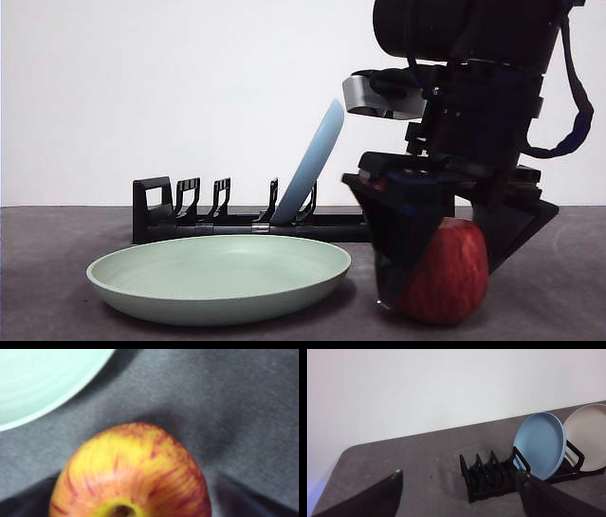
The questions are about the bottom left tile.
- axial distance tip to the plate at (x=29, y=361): 0.03 m.
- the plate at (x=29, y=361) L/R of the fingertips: Left.
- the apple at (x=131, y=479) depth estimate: 0.08 m.
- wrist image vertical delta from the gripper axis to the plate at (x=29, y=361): 0.06 m up.
